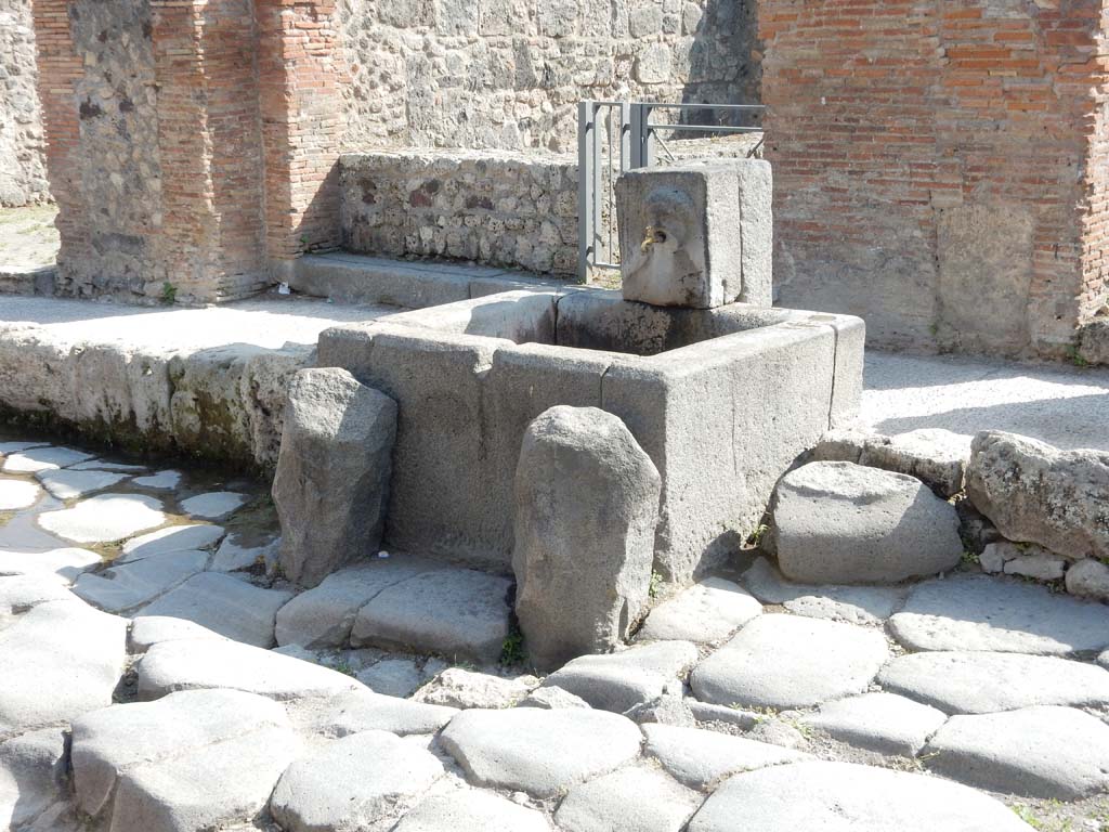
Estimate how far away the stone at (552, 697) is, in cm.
497.0
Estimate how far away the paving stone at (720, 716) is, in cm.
479.0
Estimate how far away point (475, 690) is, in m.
4.995
